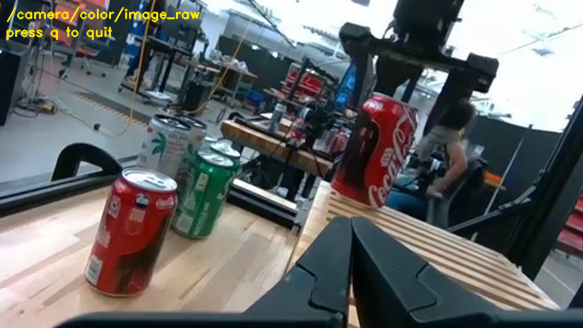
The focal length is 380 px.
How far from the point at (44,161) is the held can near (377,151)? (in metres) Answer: 3.08 metres
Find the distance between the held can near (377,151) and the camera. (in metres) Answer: 0.41 metres
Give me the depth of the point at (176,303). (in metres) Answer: 0.43 metres
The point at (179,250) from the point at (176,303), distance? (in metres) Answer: 0.12 metres
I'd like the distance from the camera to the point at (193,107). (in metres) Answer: 5.79 metres
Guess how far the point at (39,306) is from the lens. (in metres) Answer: 0.36 metres
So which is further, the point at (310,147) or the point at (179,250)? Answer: The point at (310,147)
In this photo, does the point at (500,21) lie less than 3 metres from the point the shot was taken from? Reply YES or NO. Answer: NO
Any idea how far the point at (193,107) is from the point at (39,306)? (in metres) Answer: 5.64 metres
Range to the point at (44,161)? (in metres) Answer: 2.86 metres
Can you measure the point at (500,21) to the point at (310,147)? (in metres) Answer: 3.87 metres
